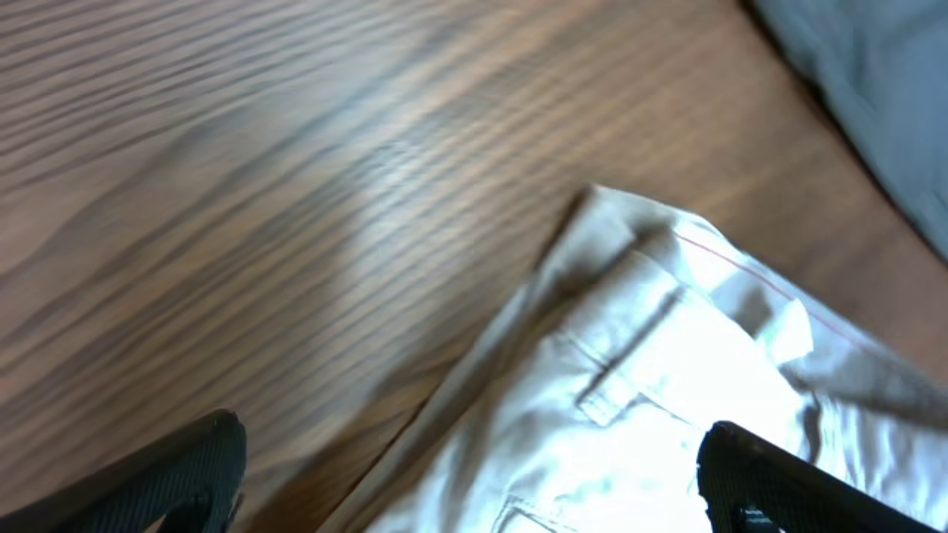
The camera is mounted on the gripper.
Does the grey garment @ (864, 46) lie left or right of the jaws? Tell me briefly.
The lateral correction needed for the grey garment @ (864, 46) is to the right.
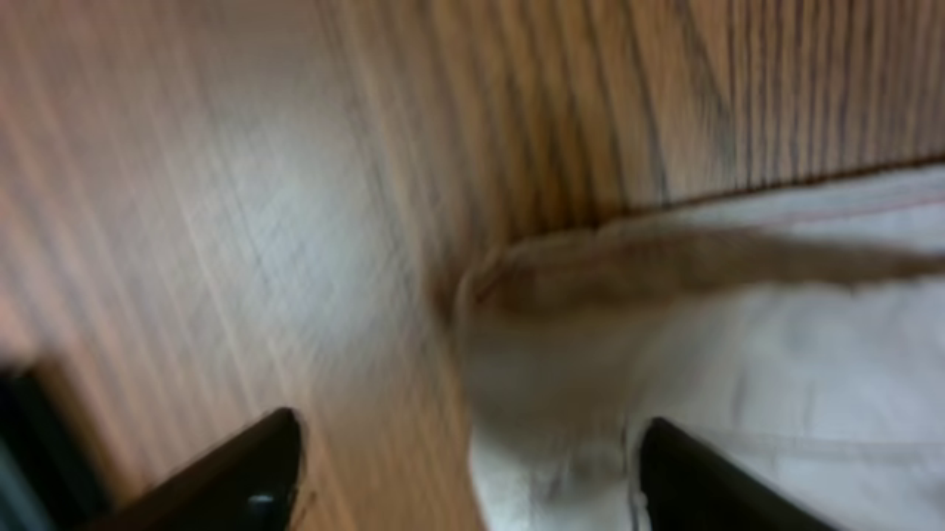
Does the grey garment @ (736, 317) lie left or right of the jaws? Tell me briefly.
The lateral correction needed for the grey garment @ (736, 317) is to the right.
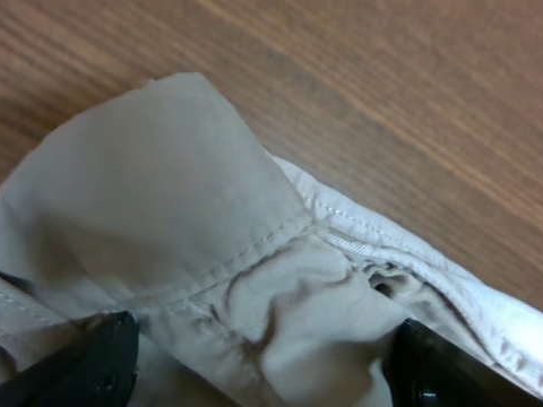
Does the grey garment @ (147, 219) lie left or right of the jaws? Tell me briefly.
The lateral correction needed for the grey garment @ (147, 219) is to the left.
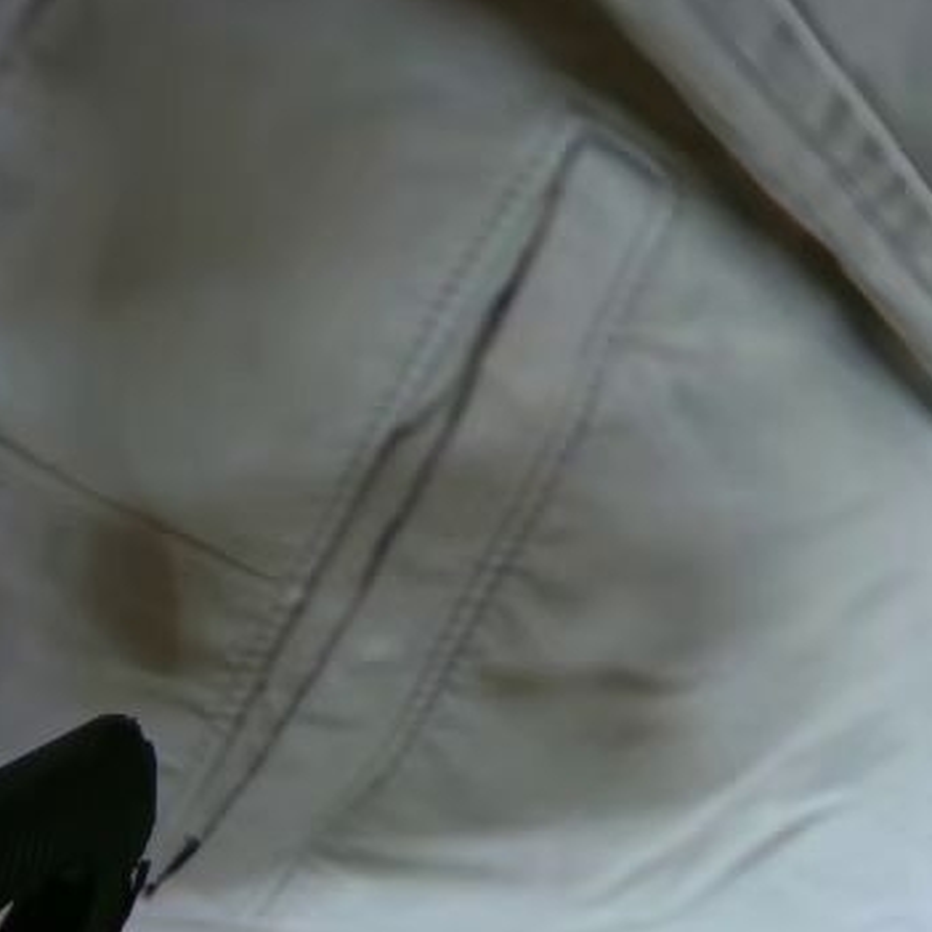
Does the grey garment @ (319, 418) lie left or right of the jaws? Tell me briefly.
The lateral correction needed for the grey garment @ (319, 418) is to the left.
